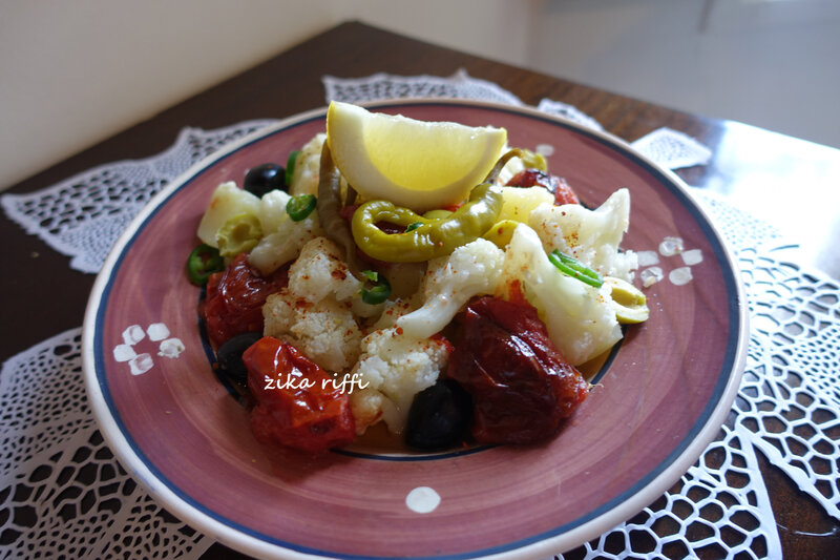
The distance of the cauliflower floret located at x=561, y=299 from the cauliflower salad located at x=412, y=304 is about 53 millimeters.
The overall length of the lemon wedge located at x=411, y=156 works out to 61 millimeters.
For the lemon wedge located at x=411, y=156, the width is 32 millimeters.
A gripper closing on the green chili pepper located at x=429, y=229 needs an opening of about 14 millimeters.
The black olive located at x=439, y=417 measures 20 millimeters across.
